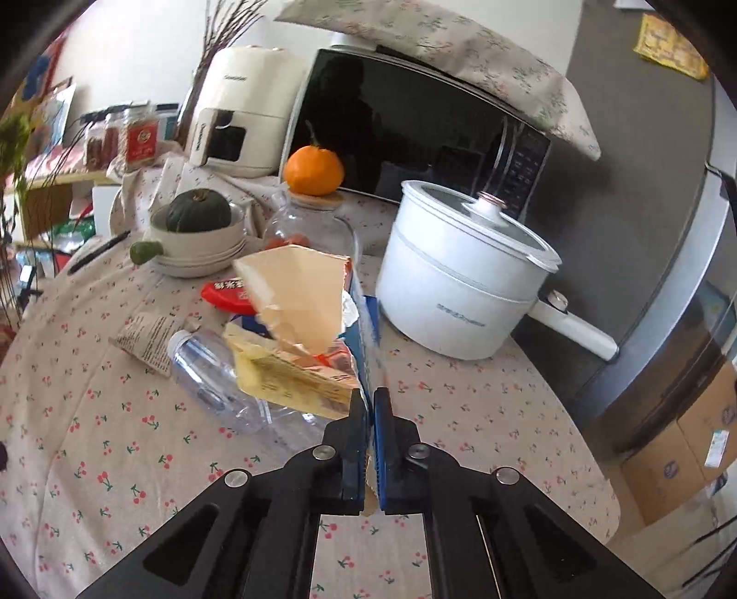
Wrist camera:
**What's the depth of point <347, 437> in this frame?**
8.9 cm

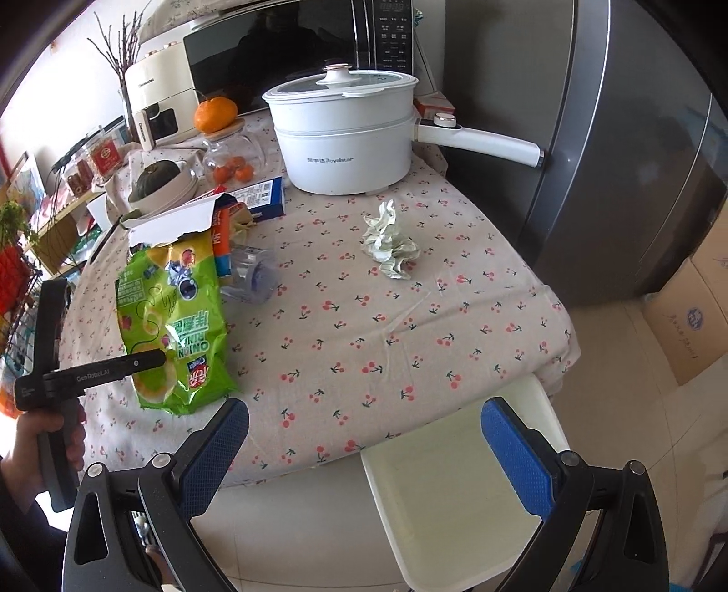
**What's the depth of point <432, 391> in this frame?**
23.8 cm

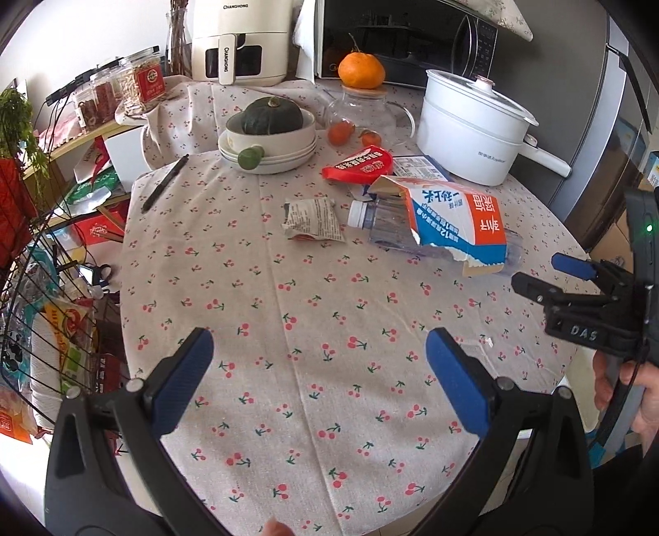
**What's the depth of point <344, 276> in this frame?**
27.0 cm

